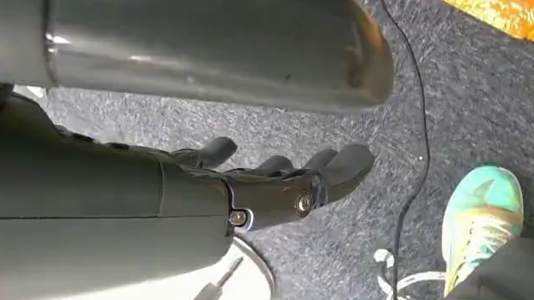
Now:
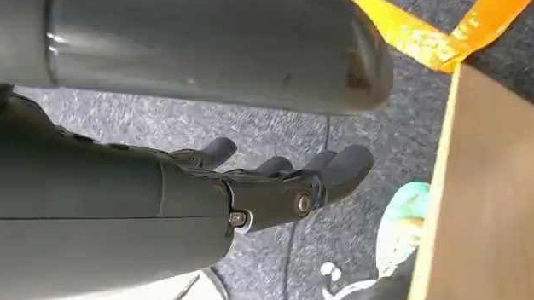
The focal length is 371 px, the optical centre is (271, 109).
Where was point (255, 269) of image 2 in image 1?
[302, 253]
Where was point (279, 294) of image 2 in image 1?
[327, 278]
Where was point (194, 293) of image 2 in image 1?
[237, 275]
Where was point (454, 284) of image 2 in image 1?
out of view
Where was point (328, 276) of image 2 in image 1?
[383, 263]
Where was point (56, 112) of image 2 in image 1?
[92, 95]
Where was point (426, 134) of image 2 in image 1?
[503, 112]
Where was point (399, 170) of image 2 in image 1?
[468, 153]
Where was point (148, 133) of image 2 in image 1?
[186, 115]
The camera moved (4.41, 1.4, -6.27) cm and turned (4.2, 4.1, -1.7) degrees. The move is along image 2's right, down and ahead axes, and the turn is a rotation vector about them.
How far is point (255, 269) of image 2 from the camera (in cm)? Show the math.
In image 1: (302, 253)
Lens distortion: small
Corrected for the turn = (302, 253) rotated by (-4.2, -4.1, 1.7) degrees = (271, 285)
Disparity in x = 271 - 255 = 16 px
Pixels from centre = 271 - 271 = 0 px
Depth = (focal length · move right - pixels from centre · move ahead) / disparity = (371 · 4.41 - 0 · (-6.27)) / 16 = (1636.11 - 0) / 16 = 1636.11 / 16 = 102.3 cm
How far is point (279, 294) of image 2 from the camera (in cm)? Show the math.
In image 1: (327, 278)
Lens distortion: small
Corrected for the turn = (327, 278) rotated by (-4.2, -4.1, 1.7) degrees = (296, 312)
Disparity in y = 312 - 294 = 18 px
Pixels from centre = 312 - 109 = 203 px
Depth = (focal length · move down - pixels from centre · move ahead) / disparity = (371 · 1.4 - 203 · (-6.27)) / 18 = (519.4 - (-1272.81)) / 18 = 1792.21 / 18 = 99.6 cm
